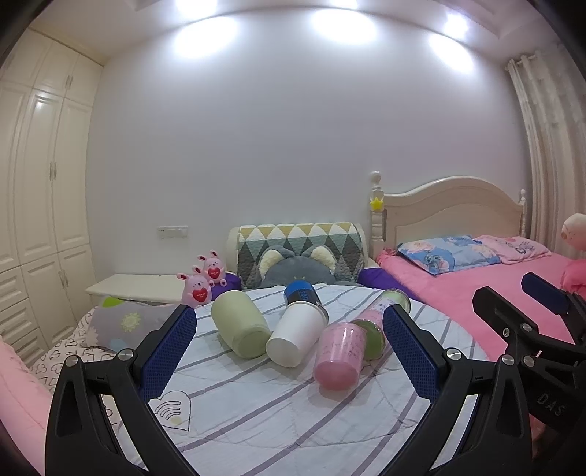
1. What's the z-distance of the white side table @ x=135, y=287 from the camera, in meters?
Approximately 1.166 m
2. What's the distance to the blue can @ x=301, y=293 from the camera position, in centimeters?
Approximately 38.7 cm
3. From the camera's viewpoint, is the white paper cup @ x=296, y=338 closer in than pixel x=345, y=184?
Yep
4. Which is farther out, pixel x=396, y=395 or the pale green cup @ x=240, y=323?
The pale green cup @ x=240, y=323
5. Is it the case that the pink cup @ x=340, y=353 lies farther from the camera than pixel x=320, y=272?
Nope
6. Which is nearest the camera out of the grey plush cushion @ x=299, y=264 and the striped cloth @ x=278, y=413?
The striped cloth
